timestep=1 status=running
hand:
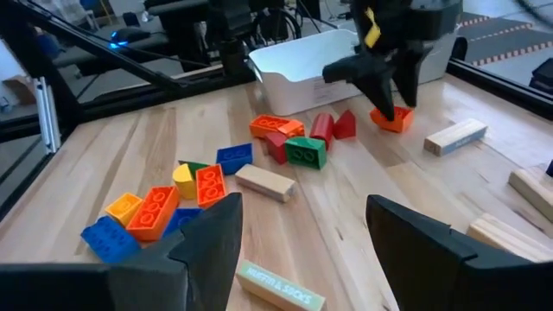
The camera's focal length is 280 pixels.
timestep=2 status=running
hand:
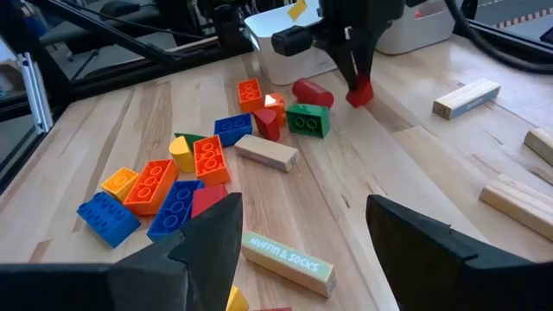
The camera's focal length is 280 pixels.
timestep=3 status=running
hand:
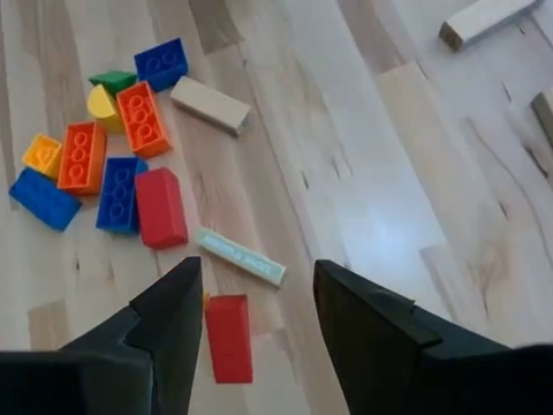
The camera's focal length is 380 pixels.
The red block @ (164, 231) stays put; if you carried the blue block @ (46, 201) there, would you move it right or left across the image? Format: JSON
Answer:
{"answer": "right"}
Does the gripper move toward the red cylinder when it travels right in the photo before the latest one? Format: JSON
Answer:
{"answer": true}
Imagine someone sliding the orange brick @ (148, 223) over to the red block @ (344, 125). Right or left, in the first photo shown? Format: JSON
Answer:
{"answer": "right"}
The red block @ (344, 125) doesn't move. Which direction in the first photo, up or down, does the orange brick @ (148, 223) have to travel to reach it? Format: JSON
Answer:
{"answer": "up"}
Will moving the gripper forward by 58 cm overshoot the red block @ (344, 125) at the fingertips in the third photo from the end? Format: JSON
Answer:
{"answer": true}
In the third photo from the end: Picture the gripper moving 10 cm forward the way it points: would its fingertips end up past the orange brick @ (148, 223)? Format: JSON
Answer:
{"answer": false}
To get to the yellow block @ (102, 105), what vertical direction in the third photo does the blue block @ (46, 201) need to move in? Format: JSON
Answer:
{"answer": "up"}
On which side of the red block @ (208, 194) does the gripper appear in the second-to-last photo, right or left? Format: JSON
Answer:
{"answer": "right"}
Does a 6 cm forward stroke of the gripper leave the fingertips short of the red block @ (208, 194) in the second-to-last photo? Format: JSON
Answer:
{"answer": true}
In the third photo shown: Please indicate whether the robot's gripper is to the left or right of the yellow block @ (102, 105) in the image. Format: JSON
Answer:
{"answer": "right"}
